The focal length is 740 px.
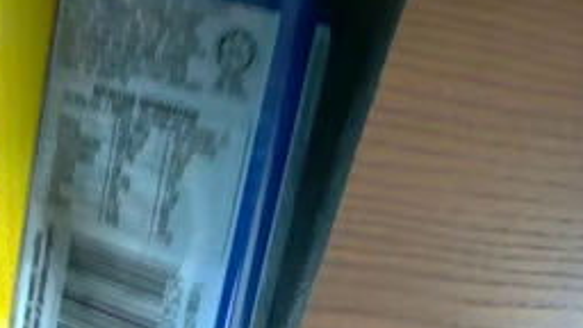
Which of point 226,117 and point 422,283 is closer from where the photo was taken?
point 226,117

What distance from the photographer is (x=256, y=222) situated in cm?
10.4

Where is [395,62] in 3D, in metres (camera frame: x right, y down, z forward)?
(0.027, -0.026, 0.194)

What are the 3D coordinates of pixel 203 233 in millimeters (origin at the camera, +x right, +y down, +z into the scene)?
(-12, 10, 105)

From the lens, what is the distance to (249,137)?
10.1 centimetres

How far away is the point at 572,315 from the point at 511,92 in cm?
9.1

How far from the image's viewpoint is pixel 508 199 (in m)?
0.223

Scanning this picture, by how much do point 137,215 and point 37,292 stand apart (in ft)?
0.081

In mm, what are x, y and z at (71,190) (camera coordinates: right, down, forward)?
(-33, 4, 111)

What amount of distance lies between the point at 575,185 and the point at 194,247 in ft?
0.525

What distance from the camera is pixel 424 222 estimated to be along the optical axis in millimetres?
217

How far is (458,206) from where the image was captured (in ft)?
0.716

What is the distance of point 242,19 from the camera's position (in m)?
0.097

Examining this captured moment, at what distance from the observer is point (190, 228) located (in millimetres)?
105

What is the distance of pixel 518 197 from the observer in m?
0.224

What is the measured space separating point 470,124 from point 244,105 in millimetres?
123

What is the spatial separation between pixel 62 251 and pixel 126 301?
0.52 inches

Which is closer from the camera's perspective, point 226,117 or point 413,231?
point 226,117

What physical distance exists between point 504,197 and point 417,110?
0.143 ft

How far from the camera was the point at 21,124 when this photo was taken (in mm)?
114

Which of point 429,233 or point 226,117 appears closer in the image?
point 226,117
